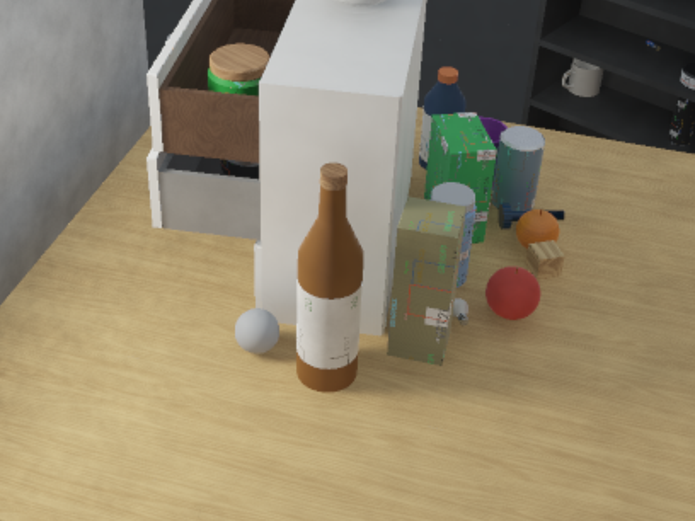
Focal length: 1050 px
- Tell me how far it is between the ball at (256, 331) and the cube at (545, 259). I need it in metres.
- about 0.42 metres
- Which is the more distant of the cube at (545, 259) and the box at (425, 280)?
- the cube
- Along the viewing direction, how far away is the ball at (256, 331) (metres)?
- about 1.30 metres
- Between the point at (479, 201) and the point at (448, 257), which is nearer the lens?
- the point at (448, 257)
- what depth is the point at (258, 297) at
I need it in metres.
- about 1.37 metres
- How far back from the lens is the point at (201, 213) (metres)?
- about 1.30 metres
- Depth reading at the point at (162, 147) (metres)?
- about 1.25 metres
